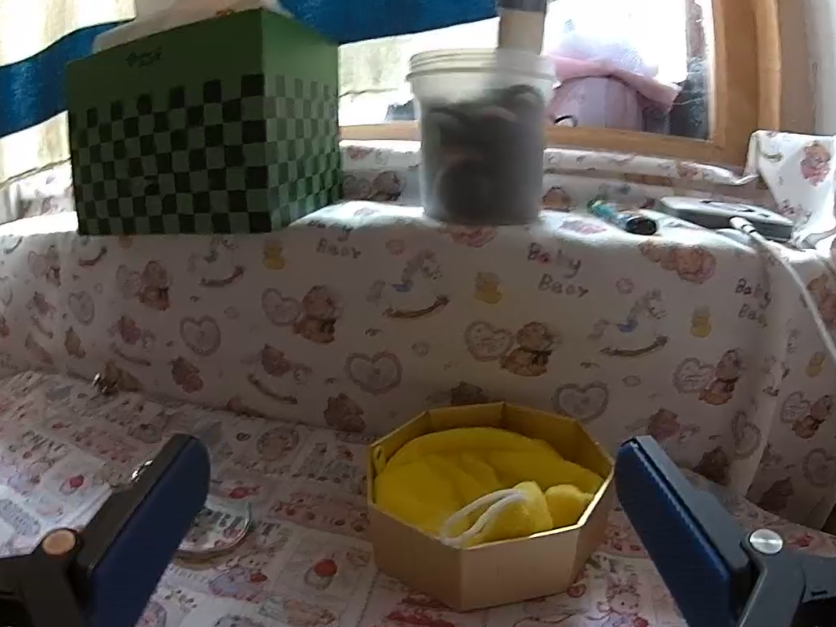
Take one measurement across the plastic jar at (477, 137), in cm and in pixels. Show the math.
True size ≈ 7.5 cm
Endpoints: (420, 137), (544, 137)
Apparent size = 544 - 420 = 124 px
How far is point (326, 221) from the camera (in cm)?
28.6
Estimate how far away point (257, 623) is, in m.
0.16
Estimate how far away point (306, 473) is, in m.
0.28
